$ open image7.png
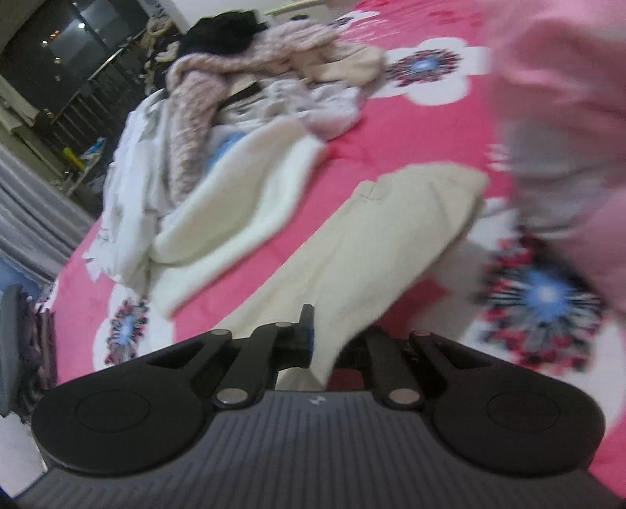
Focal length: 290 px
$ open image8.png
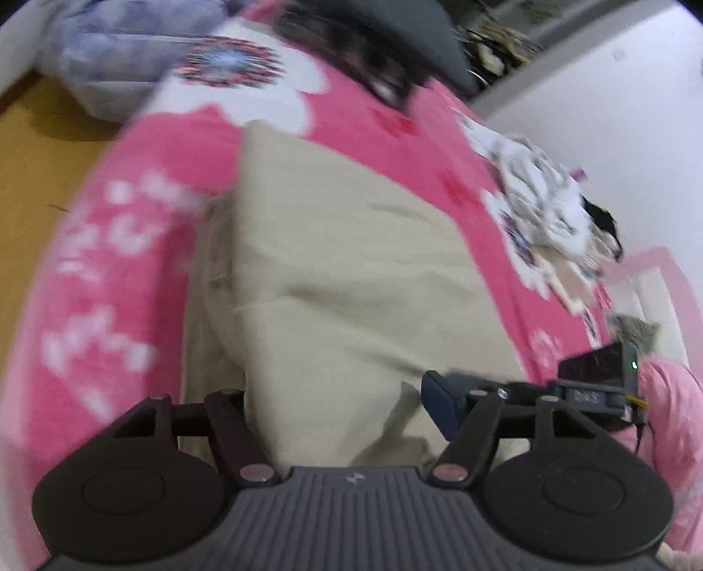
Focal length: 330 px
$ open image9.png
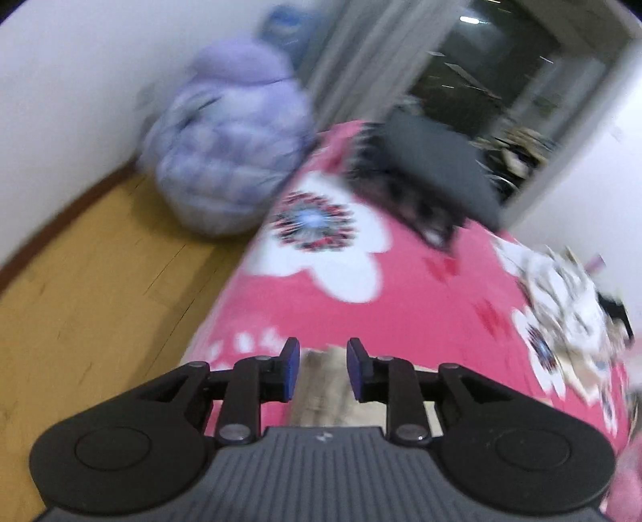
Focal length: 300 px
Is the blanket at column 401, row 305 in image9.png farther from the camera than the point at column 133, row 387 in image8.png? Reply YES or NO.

YES

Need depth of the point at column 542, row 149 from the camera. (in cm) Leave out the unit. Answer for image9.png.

160.2

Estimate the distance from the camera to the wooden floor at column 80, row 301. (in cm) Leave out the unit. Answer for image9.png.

60.3

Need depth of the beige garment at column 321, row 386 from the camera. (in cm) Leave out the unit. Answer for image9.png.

23.0

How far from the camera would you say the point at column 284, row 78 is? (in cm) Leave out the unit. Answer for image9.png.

71.6

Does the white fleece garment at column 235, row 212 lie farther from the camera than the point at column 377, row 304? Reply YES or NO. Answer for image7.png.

YES

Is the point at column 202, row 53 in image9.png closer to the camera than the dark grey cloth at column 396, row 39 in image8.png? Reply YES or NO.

NO

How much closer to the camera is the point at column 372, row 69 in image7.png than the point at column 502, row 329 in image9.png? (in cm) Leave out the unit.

10.0

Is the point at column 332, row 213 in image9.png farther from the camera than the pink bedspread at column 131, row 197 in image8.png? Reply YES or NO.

YES

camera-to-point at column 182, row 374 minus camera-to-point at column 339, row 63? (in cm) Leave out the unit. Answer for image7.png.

-31.4

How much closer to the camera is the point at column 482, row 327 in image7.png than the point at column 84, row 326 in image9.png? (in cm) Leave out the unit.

39.6

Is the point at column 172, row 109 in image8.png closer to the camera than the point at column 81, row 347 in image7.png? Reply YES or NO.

YES

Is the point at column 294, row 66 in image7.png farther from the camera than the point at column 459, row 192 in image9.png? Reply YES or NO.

NO

